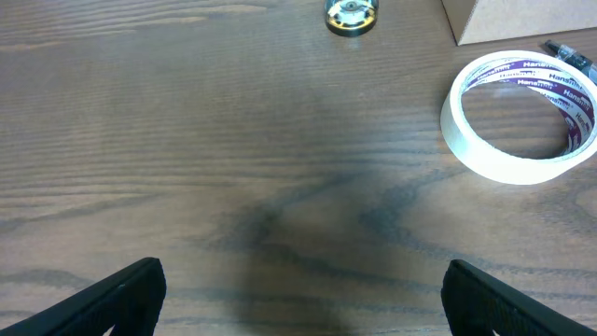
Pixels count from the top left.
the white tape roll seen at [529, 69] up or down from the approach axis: up
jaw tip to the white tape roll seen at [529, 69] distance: 220 millimetres
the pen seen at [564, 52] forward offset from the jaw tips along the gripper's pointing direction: 166 millimetres
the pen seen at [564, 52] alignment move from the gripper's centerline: right: 195 millimetres, up: 51 millimetres
